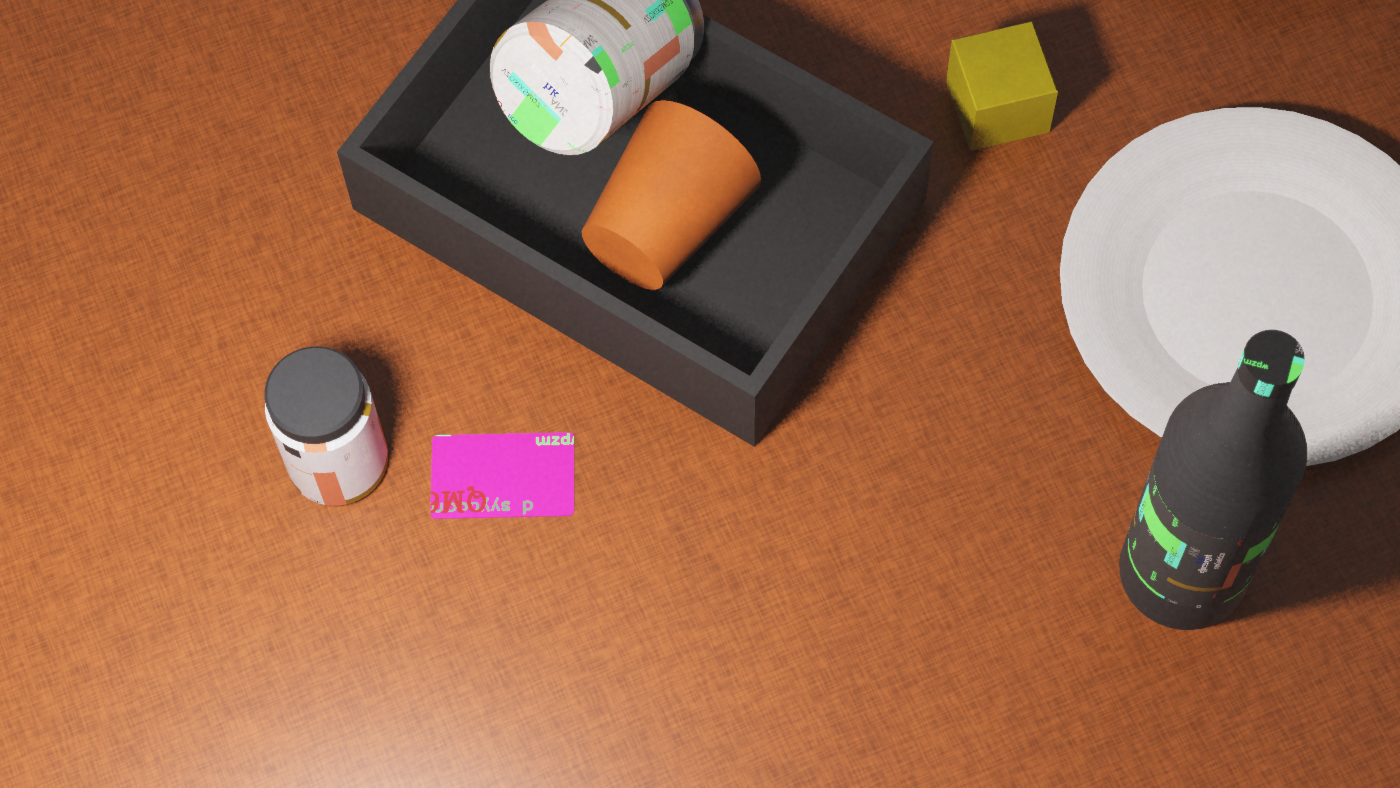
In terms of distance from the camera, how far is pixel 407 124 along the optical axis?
66.99 inches

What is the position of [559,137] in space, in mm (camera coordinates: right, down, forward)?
(-83, -152, 1624)

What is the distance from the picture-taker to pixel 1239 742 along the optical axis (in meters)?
1.573

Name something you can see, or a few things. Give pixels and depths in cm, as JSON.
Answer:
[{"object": "cup", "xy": [668, 194], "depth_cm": 163.4}, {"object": "jar", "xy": [325, 425], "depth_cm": 154.4}]

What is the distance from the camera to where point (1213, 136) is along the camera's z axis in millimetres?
1717

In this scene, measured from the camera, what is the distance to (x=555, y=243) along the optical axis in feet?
5.598

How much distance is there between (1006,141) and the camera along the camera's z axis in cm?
173.2

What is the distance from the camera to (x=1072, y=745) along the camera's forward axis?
1.574 meters

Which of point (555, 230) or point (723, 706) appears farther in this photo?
point (555, 230)

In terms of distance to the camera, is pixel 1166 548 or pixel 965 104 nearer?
pixel 1166 548

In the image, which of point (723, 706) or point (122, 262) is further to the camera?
point (122, 262)

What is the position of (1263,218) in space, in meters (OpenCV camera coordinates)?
(0.351, -0.109, 1.705)

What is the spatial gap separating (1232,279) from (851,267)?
0.245m

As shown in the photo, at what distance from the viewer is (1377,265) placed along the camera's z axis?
1.688 metres

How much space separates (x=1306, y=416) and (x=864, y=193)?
12.01 inches

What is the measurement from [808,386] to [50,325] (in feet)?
1.542

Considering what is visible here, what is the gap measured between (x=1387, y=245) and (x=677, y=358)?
452mm

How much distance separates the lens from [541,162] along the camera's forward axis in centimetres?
173.0
